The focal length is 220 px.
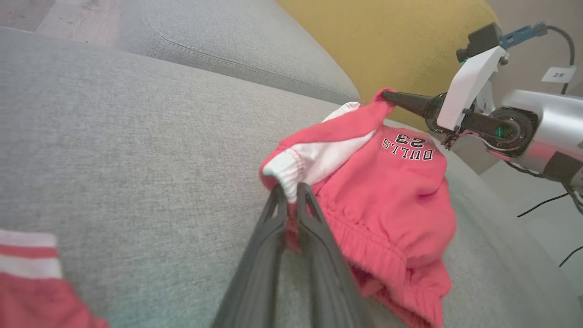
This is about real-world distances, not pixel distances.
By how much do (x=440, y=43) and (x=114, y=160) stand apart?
688 millimetres

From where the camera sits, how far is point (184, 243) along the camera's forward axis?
4.00 inches

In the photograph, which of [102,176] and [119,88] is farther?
[119,88]

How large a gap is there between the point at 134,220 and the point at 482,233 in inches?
13.93

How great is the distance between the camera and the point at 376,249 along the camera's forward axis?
0.11 metres

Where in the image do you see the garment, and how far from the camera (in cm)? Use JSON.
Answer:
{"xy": [391, 196], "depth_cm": 15.2}

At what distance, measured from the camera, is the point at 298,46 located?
54.2 centimetres

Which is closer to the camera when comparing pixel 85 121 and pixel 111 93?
pixel 85 121

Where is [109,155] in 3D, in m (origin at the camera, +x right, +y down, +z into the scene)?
(-0.095, -0.010, 0.113)

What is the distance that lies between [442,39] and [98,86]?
67.7cm

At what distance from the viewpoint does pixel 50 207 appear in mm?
86

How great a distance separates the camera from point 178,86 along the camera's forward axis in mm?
188

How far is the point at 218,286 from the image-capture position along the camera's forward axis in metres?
0.10

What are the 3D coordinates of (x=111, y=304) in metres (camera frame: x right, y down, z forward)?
(-0.065, 0.047, 0.076)

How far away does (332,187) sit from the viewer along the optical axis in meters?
0.13

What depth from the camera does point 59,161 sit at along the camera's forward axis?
0.10m

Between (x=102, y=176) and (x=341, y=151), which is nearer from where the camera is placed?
(x=102, y=176)

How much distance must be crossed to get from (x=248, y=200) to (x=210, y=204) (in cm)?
2.3
